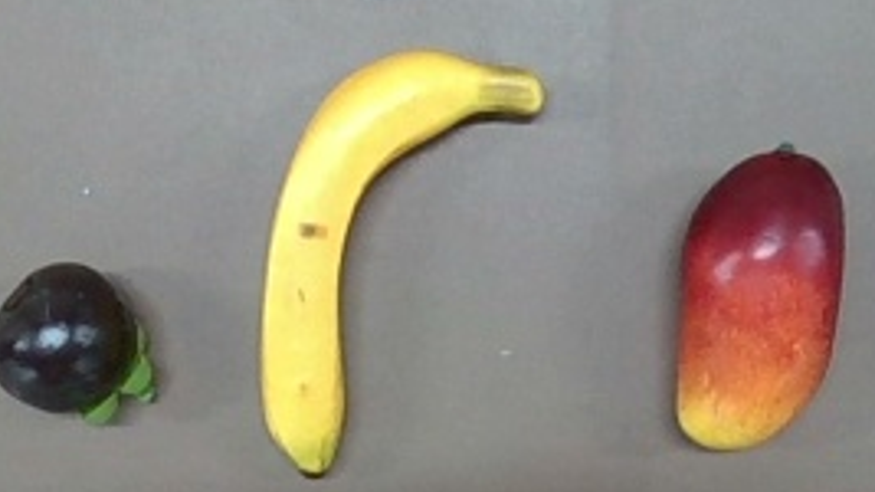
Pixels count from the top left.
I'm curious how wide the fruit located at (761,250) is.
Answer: 5.8 cm
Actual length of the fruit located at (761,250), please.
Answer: 11.5 cm
